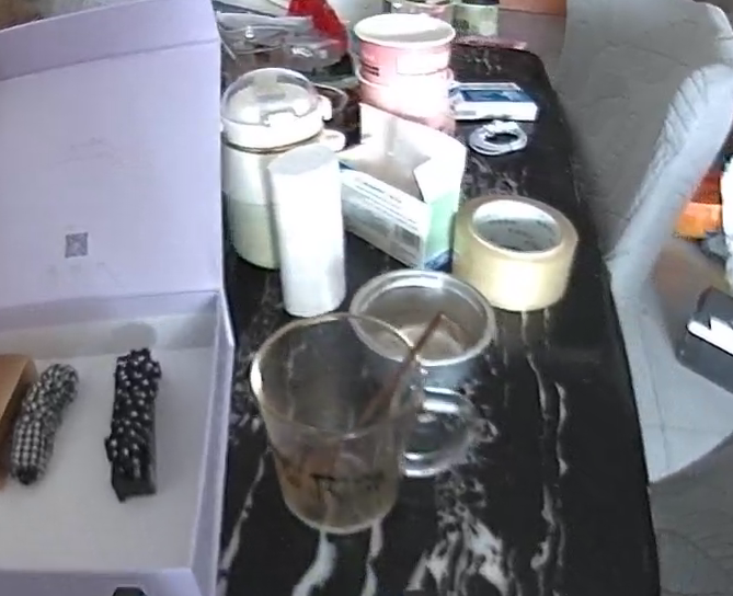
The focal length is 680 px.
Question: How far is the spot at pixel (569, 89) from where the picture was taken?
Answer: 891 mm

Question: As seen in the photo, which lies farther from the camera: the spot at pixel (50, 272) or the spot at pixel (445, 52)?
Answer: the spot at pixel (445, 52)

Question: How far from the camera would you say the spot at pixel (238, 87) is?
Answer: 518 mm

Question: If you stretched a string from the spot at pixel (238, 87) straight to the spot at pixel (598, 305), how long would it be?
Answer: 346 mm

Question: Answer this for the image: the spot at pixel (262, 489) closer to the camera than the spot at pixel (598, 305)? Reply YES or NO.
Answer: YES

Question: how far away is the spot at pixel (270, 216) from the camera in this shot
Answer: 532 mm

